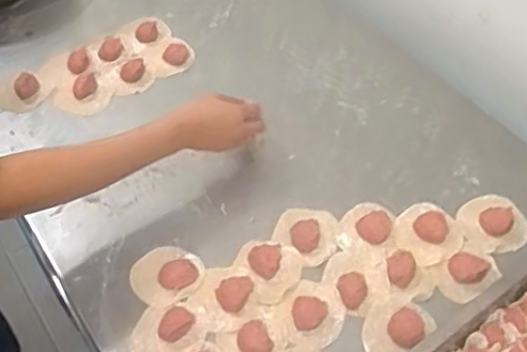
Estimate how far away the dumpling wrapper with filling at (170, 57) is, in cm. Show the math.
Edges: (147, 68), (193, 50)
Real size ≈ 7.8 cm
Size in the image = √((193 - 147)² + (68 - 50)²) = 49 px
Focal length ≈ 630 px
Depth = focal length × real size / size in the image = 630 × 7.8 / 49 = 100.3 cm
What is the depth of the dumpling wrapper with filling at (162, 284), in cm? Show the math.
Edges: (137, 297), (193, 254)
Real size ≈ 8.1 cm
Size in the image = √((193 - 137)² + (297 - 254)²) = 71 px
Depth = focal length × real size / size in the image = 630 × 8.1 / 71 = 71.9 cm
